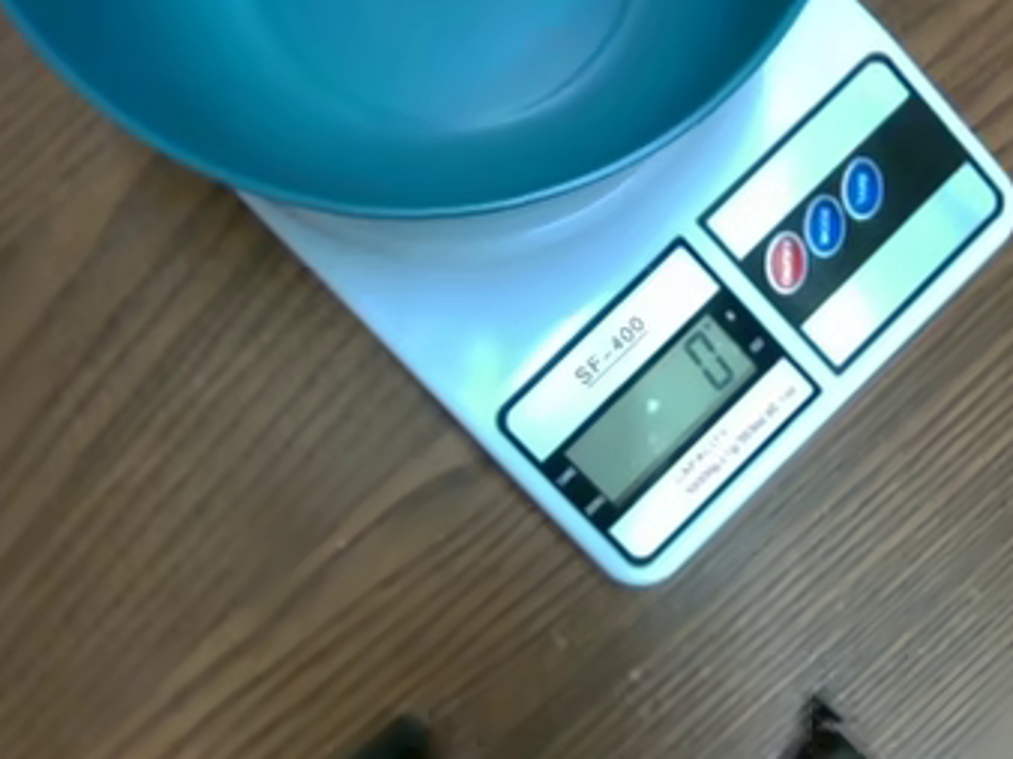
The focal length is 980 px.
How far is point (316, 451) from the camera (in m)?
0.263
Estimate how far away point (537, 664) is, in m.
0.264
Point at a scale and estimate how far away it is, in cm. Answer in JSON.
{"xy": [642, 328], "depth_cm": 25.0}
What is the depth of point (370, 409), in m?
0.265
